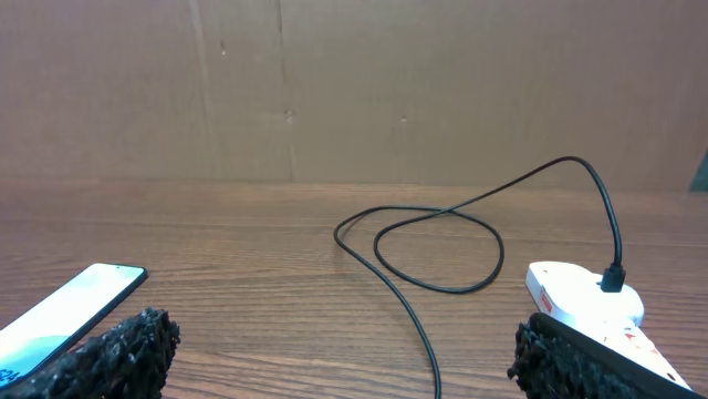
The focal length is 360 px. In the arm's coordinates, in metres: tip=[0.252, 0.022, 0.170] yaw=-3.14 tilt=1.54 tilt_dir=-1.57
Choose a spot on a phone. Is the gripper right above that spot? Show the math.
Phone: at (40, 336)
Going straight down, the gripper lands: below the picture
Gap right in the picture: about -0.287 m
Gap up in the picture: about 0.161 m
Picture right, in the arm's axes = (cos(yaw), sin(yaw)) = (cos(-3.14), sin(-3.14)) = (-1.000, -0.002)
Picture up, in the arm's axes = (-sin(yaw), cos(yaw)) = (0.002, -1.000)
Move = gap right * picture right + gap up * picture up = -0.287 * (-1.000, -0.002) + 0.161 * (0.002, -1.000) = (0.287, -0.160) m
New position = tip + move = (0.252, 0.022) + (0.287, -0.160) = (0.539, -0.138) m
Length of the move = sqrt(0.287^2 + (-0.160)^2) = 0.329 m
Lined up (within 0.02 m)? 0.329 >= 0.02, so no
